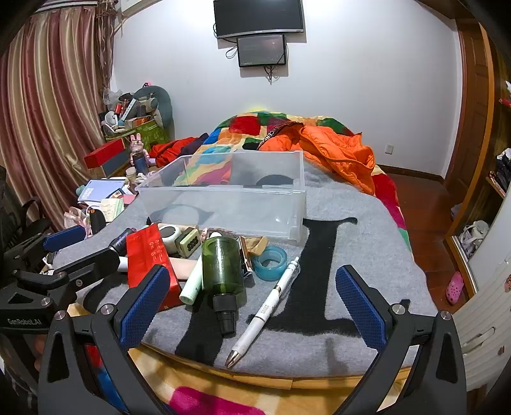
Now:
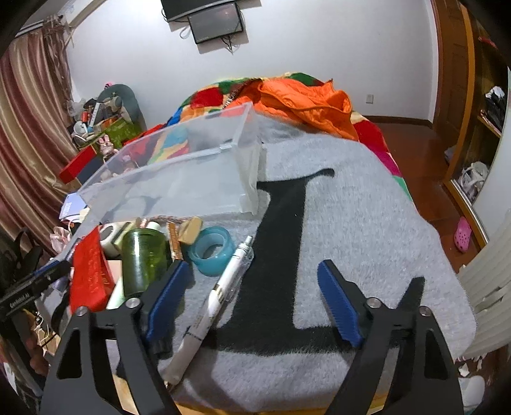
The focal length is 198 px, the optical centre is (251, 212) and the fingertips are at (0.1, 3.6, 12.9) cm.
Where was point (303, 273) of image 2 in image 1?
[332, 286]
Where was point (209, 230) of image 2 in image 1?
[269, 248]
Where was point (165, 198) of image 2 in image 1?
[219, 214]
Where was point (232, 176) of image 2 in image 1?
[287, 212]
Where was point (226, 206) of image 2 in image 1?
[277, 232]
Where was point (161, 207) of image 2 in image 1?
[216, 220]
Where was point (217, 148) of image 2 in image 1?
[280, 189]
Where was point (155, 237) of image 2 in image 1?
[234, 245]
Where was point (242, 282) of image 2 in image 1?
[291, 287]
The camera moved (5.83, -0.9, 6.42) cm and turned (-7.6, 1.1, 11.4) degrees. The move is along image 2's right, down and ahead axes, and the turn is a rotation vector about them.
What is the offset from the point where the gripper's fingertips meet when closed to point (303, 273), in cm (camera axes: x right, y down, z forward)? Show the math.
Match in image 1: (332, 286)
Lens distortion: too large to triangulate
Estimated depth ≈ 14.0 cm
Right of the camera ≈ 3.9 cm
Down from the camera ≈ 4.6 cm
Offset = (right, down, depth) - fingertips = (3.9, 4.6, 14.0) - (0.1, 3.6, 12.9) = (3.8, 1.0, 1.1) cm
Would the fingertips close on that exact spot? maybe
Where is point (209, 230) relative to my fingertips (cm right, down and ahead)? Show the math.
Match in image 1: (269, 248)
Lens distortion: small
Without the rotation = (269, 248) rotated by (7.6, -1.1, -11.4) degrees = (269, 218)
Disparity in x = 269 - 209 = 60 px
Pixels from centre = 269 - 251 = 18 px
Depth = (focal length × move right - pixels from centre × move ahead) / disparity = (198 × 5.83 - 18 × 6.42) / 60 = (1154.34 - 115.56) / 60 = 1038.78 / 60 = 17.3 cm
Right of the camera = (x - centre x) × depth / focal length = (209 - 251) × 17.3 / 198 = -3.7 cm
Down from the camera = (y - centre y) × depth / focal length = (230 - 212) × 17.3 / 198 = 1.6 cm
Offset = (right, down, depth) - fingertips = (-3.7, 1.6, 17.3) - (0.1, 3.6, 12.9) = (-3.8, -2.0, 4.4) cm
Would the fingertips close on that exact spot? no
